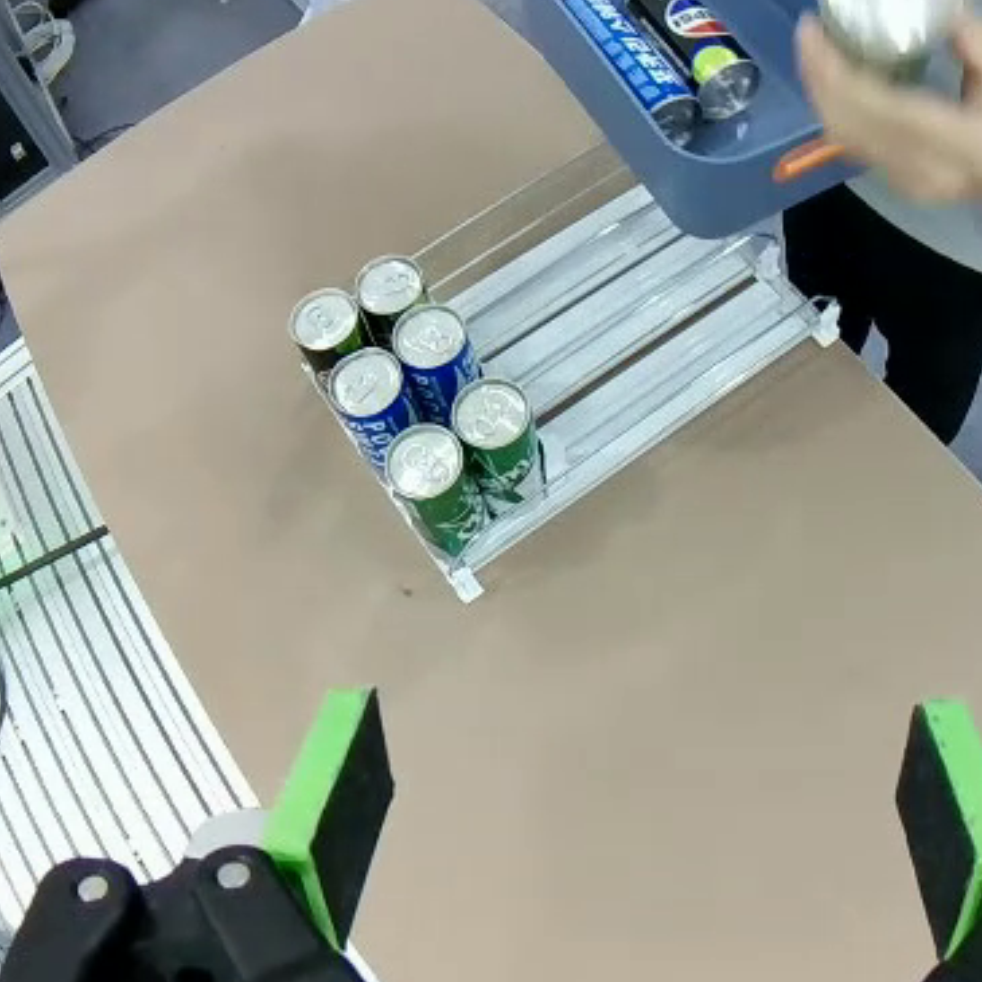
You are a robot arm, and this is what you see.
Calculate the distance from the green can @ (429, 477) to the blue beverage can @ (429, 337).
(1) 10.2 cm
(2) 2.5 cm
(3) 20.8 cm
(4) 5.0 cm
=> (1)
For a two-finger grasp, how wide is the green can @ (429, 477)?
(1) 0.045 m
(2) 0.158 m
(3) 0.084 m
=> (1)
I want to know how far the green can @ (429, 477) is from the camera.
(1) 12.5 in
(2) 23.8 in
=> (2)
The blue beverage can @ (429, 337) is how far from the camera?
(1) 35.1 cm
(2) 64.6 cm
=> (2)
